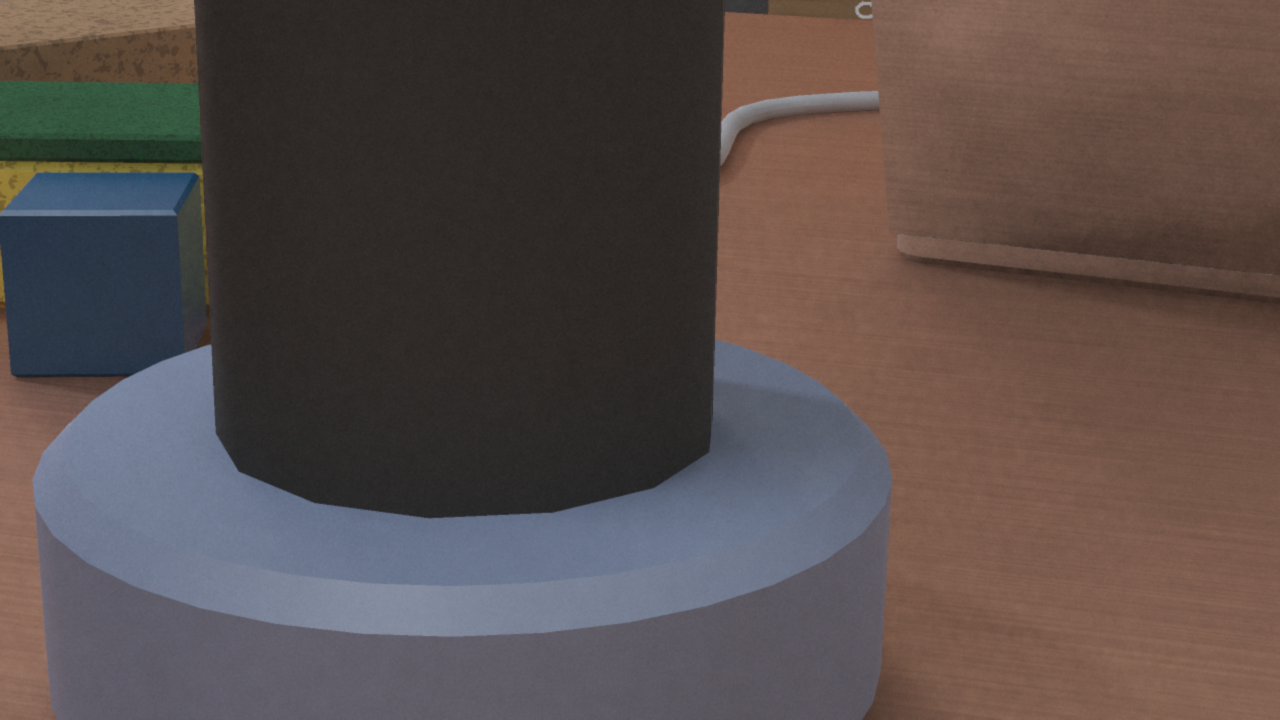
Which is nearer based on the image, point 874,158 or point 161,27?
point 161,27

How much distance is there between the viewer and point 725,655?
229mm

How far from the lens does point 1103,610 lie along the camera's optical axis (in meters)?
0.30

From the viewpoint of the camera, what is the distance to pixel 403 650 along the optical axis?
0.22m

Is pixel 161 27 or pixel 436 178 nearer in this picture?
pixel 436 178

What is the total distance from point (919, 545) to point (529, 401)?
0.11 m

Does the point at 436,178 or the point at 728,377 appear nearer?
the point at 436,178

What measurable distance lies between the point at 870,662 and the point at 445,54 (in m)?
0.09

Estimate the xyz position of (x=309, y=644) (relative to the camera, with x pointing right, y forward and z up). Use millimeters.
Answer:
(-35, 219, -30)

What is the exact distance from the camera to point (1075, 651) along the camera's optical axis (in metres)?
0.29

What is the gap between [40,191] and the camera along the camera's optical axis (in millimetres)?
394

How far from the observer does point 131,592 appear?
22.8 cm

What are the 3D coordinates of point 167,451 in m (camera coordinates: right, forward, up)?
(-0.059, 0.256, -0.011)

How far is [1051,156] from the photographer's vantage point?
44.7 centimetres

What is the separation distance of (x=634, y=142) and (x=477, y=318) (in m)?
0.03

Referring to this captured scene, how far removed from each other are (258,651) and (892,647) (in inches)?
3.97

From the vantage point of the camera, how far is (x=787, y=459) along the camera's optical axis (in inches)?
10.13
